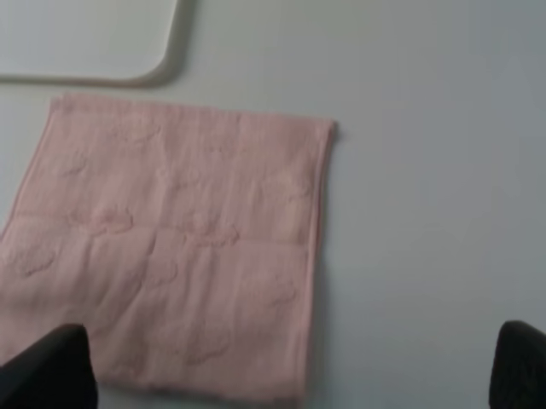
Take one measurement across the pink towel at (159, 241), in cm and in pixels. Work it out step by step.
Physical span ≈ 22.9 cm
Edge pixels: (144, 388), (174, 105)
Apparent span = sqrt((174 - 144)^2 + (388 - 105)^2) = 285 px
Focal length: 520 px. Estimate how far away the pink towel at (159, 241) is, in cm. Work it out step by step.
Depth = focal length * physical span / apparent span = 520 * 22.9 / 285 = 41.8 cm
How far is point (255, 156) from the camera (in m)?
0.42
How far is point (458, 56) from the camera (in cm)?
46.8
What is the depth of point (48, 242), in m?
0.39
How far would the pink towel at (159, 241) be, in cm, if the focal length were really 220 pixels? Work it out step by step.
Depth = focal length * physical span / apparent span = 220 * 22.9 / 285 = 17.7 cm
